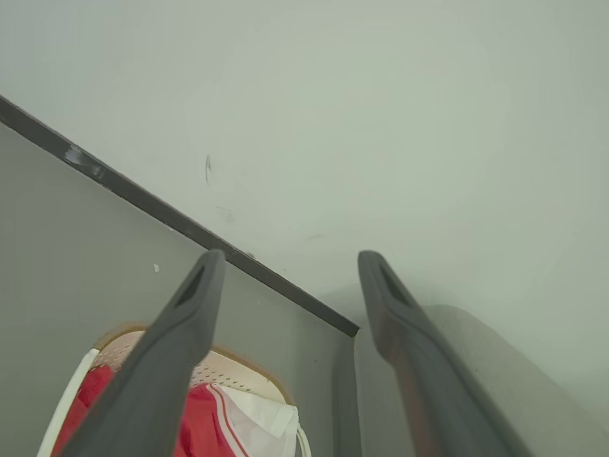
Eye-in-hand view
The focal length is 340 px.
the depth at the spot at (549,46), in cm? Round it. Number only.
44
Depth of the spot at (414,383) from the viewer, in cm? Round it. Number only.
7
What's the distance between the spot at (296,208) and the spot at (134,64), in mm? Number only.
354
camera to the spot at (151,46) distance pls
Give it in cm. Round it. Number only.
46
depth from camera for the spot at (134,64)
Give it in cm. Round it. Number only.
48
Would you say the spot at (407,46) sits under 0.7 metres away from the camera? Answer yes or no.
Yes
